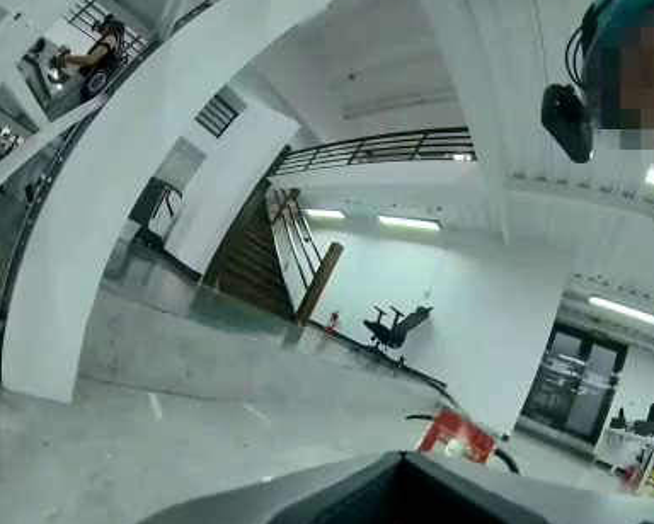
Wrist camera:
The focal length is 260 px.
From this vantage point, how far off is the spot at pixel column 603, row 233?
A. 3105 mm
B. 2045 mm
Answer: B
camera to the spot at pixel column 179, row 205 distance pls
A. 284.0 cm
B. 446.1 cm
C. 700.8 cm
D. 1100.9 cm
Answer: B
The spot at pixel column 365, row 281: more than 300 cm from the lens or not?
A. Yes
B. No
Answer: A
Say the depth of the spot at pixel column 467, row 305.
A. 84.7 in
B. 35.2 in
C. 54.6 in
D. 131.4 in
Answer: D
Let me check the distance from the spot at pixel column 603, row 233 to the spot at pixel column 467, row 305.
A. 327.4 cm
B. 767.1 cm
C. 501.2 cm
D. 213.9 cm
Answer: D
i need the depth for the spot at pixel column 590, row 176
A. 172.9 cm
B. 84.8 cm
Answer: A
